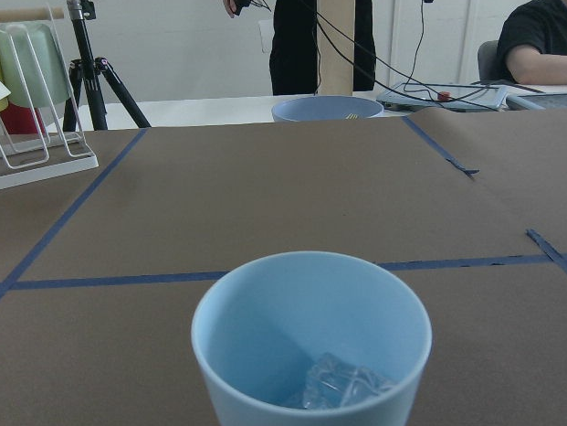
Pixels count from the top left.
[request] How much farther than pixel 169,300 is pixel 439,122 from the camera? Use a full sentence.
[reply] The distance from the camera to pixel 439,122 exceeds that to pixel 169,300 by 32.9 centimeters.
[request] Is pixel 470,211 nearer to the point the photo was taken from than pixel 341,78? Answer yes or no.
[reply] yes
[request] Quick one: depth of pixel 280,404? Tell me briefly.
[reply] The range from the camera to pixel 280,404 is 19.8 centimeters.
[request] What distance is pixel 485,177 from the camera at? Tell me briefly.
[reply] The range from the camera to pixel 485,177 is 44.4 centimeters.
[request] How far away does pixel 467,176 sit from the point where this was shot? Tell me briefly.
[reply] Judging by eye, pixel 467,176 is 44.9 centimeters from the camera.
